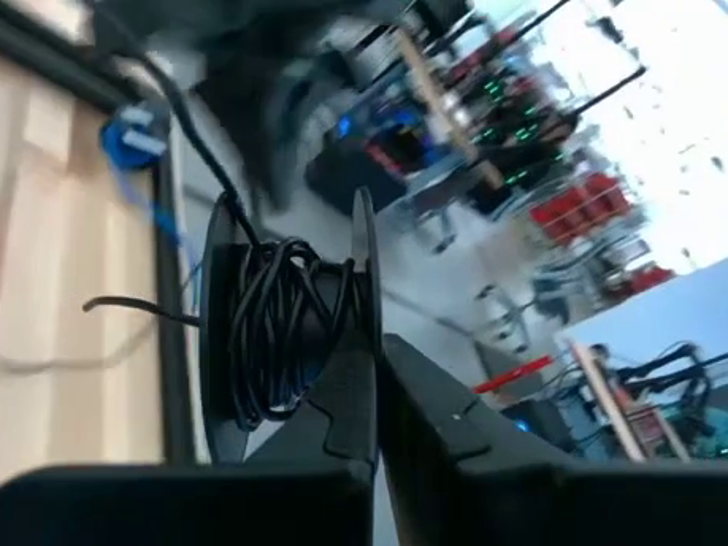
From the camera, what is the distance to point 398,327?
282.9 centimetres

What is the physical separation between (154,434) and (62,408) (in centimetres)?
7.9

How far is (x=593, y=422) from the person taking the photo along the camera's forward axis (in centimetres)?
283.4

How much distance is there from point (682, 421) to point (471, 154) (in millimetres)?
1808

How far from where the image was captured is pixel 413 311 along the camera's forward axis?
10.172ft

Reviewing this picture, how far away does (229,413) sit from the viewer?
0.121 metres

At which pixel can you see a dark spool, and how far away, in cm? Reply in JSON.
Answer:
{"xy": [275, 345], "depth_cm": 12.4}

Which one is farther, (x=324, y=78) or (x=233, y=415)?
(x=324, y=78)

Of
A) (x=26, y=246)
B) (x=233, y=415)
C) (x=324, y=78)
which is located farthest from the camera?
(x=26, y=246)

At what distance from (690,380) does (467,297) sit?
1.545m

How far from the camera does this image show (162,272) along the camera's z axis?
50.5 cm

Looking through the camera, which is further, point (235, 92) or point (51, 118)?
point (51, 118)

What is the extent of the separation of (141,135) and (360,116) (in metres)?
3.055

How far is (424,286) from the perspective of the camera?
345.6cm

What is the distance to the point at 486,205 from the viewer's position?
360.8cm

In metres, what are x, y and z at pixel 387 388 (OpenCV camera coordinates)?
(0.004, 0.019, 0.085)

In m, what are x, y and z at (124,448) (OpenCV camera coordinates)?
(-0.187, 0.137, 0.385)

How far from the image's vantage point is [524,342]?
166.29 inches
